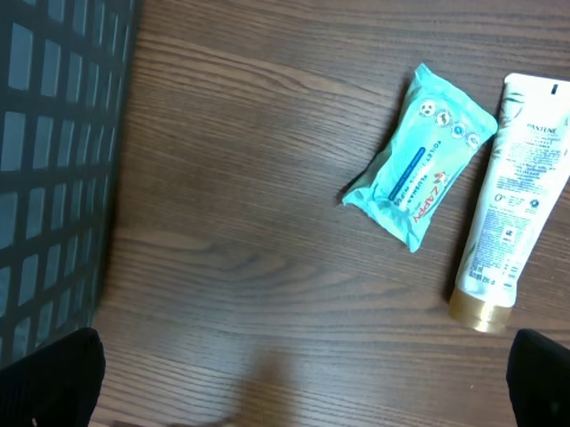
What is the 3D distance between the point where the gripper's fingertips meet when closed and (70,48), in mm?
207

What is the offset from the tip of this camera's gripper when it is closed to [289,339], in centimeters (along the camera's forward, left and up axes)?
(26.8, -0.1, -8.5)

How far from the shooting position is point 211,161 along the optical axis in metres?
0.34

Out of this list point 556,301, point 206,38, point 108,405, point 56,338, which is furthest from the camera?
point 108,405

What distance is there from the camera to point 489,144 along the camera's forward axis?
0.33 m

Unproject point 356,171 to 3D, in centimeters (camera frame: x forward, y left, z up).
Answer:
(33.7, -6.3, 3.7)

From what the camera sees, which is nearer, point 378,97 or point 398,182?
point 398,182

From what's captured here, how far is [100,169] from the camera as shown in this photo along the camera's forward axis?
0.925 feet

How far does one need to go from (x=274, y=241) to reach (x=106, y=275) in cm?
15.9

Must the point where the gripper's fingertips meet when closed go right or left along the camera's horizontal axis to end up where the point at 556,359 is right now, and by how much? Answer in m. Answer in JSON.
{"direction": "right", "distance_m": 0.051}

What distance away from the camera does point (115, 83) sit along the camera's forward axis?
282 millimetres

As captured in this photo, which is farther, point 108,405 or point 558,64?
point 108,405

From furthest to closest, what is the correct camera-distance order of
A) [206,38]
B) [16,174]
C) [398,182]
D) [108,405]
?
[108,405] → [206,38] → [398,182] → [16,174]

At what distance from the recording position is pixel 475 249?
1.029 ft

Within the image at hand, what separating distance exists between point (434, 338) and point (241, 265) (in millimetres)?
194

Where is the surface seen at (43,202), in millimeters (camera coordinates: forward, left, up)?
(210, 129, 6)

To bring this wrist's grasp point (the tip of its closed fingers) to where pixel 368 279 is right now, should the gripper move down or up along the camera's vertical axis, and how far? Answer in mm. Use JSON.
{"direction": "down", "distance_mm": 26}

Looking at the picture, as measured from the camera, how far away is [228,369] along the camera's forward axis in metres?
0.37

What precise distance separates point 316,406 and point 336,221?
184 millimetres

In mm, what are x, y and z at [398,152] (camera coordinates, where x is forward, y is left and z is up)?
(303, -90, 49)

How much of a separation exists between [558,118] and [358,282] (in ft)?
0.71

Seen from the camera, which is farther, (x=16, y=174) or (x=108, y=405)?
(x=108, y=405)

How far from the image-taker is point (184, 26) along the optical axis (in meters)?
0.33

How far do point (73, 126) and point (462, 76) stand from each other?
0.30 meters

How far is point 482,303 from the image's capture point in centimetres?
30.5

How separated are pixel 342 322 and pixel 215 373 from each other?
13.1 centimetres

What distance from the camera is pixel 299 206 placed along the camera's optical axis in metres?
0.34
